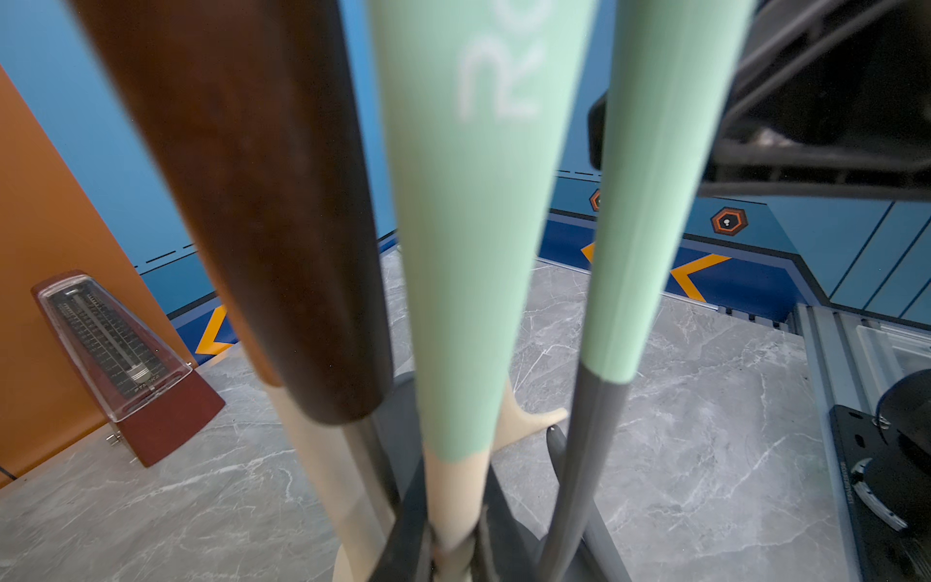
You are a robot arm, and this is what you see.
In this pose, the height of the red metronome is 0.193 m.
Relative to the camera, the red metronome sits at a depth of 0.364 m.
